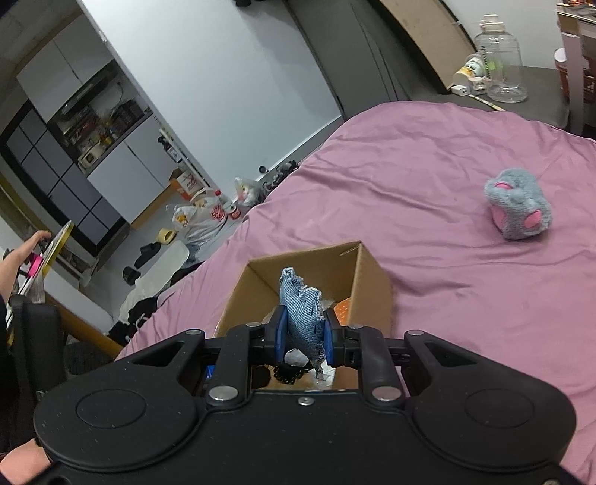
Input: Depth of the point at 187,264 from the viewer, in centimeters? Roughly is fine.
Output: 144cm
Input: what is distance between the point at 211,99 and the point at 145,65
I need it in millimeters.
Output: 406mm
